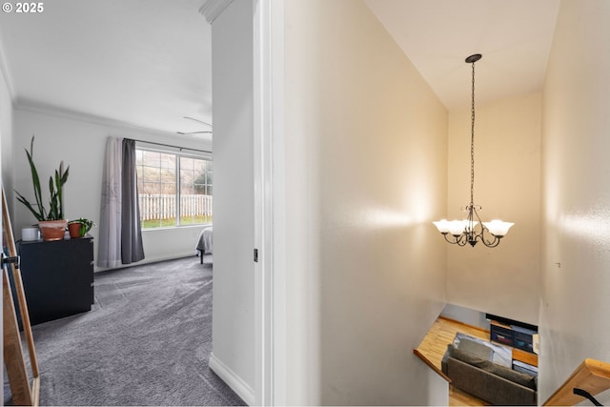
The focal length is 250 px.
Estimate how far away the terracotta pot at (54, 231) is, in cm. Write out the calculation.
Edges: (38, 226), (66, 226)
Real span ~ 30.8 cm
Apparent span = 66 - 38 = 28 px
Distance from the camera = focal length * real span / apparent span = 250 * 30.8 / 28 = 275.0 cm
